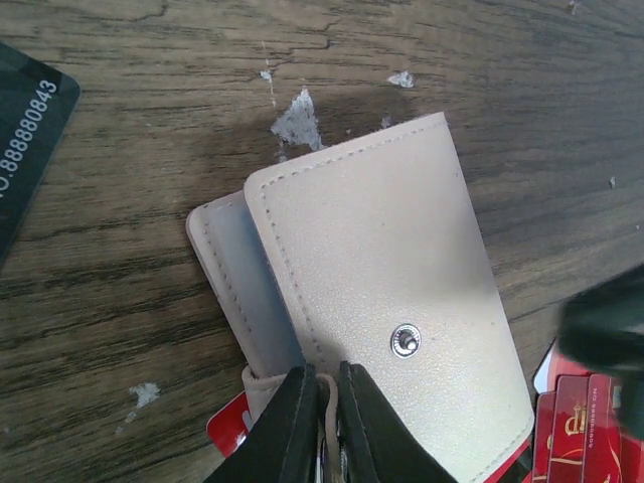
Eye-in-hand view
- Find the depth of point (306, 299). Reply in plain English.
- The distance from the camera to point (306, 299) is 9.1 cm.
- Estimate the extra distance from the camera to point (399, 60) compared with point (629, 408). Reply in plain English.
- Point (399, 60) sits deeper in the scene than point (629, 408), by 5.4 cm.
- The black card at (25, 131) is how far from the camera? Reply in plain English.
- The camera sees the black card at (25, 131) at a depth of 7.8 cm.
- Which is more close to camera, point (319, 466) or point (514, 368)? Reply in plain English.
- Of point (319, 466) and point (514, 368), the shallower in depth is point (319, 466).
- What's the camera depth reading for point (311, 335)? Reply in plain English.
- From the viewpoint of this photo, point (311, 335) is 9.2 cm away.
